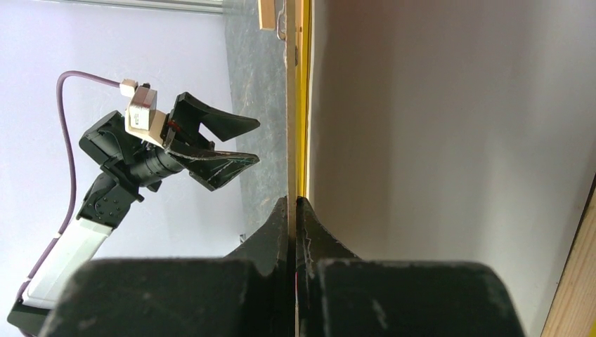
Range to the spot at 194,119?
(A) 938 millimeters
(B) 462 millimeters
(B)
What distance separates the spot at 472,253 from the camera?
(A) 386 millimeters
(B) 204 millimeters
(B)
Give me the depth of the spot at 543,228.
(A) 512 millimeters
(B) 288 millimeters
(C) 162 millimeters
(C)
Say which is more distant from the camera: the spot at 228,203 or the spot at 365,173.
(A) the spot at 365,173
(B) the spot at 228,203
(B)
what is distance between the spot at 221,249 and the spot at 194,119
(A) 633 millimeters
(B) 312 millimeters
(A)
